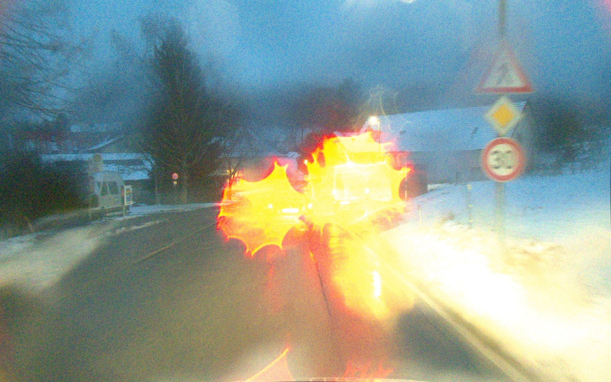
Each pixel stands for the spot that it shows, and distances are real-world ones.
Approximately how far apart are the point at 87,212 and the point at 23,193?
21.4 feet

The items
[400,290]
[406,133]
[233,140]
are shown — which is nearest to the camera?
[400,290]

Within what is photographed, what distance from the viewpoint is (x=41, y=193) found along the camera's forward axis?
19178mm

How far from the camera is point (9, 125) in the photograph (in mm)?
10571

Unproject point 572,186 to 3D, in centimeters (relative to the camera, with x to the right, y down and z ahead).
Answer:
(1184, -5, 2318)

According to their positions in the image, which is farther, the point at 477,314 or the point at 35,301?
the point at 35,301

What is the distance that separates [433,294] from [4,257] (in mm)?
10618

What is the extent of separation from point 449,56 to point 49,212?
69.8 ft

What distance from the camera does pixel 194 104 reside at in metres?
37.2

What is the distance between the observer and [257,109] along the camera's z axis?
43.5m

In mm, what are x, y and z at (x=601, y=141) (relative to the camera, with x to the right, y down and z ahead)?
(43987, -6744, 77714)

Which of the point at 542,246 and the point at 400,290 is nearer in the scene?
the point at 400,290

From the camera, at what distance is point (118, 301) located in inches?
310

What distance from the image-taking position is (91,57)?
1190cm

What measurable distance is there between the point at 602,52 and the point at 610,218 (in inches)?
278

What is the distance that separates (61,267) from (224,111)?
31.9 metres

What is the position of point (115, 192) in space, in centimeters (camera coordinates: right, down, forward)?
(-1064, 21, 2798)

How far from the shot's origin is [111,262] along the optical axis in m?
12.4

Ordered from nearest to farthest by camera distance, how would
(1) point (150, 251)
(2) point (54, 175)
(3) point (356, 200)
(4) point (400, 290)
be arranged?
1. (4) point (400, 290)
2. (1) point (150, 251)
3. (2) point (54, 175)
4. (3) point (356, 200)

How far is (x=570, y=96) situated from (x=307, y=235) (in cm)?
1046

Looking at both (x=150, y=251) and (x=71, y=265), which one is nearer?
(x=71, y=265)

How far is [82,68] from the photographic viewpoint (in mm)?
11989

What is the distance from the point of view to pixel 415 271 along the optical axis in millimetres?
8953
